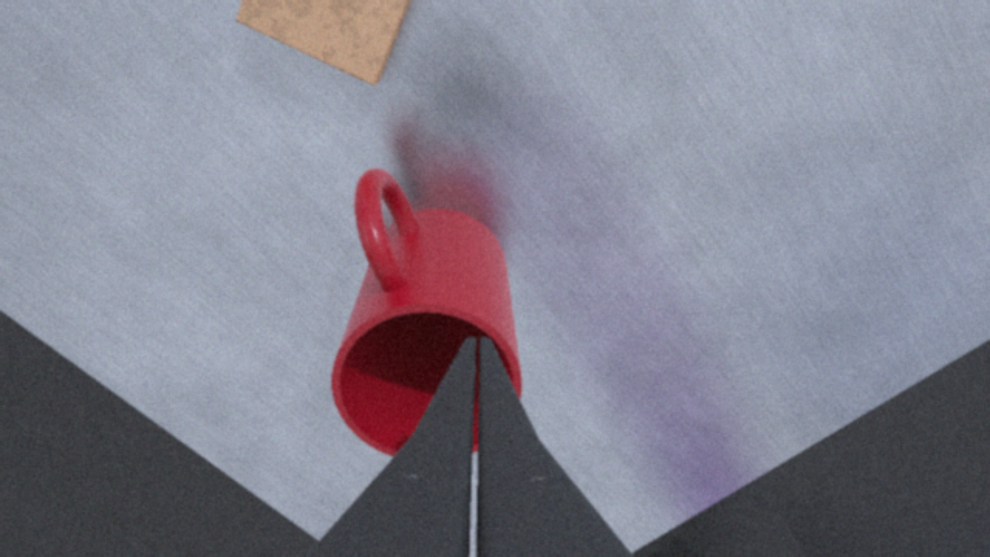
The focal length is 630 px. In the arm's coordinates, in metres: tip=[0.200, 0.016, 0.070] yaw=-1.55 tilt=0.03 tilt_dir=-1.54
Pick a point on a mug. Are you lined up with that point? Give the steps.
Mug: pixel (416, 344)
Spot straight below the gripper: (473, 193)
Error right in the image: about -0.027 m
Error up in the image: about -0.071 m
Image right, in the arm's axes = (cos(yaw), sin(yaw)) = (cos(-1.55), sin(-1.55)) = (0.021, -1.000)
Image up, in the arm's axes = (-sin(yaw), cos(yaw)) = (1.000, 0.021)
Move = error right * image right + error up * image up = -0.027 * (0.021, -1.000) + (-0.071) * (1.000, 0.021) = (-0.072, 0.026) m
Goal = tip + move = (0.200, 0.016) + (-0.072, 0.026) = (0.128, 0.042) m
Distance to move = sqrt((-0.072)^2 + 0.026^2) = 0.077 m
Lined up (within 0.02 m)? 0.077 >= 0.02, so no
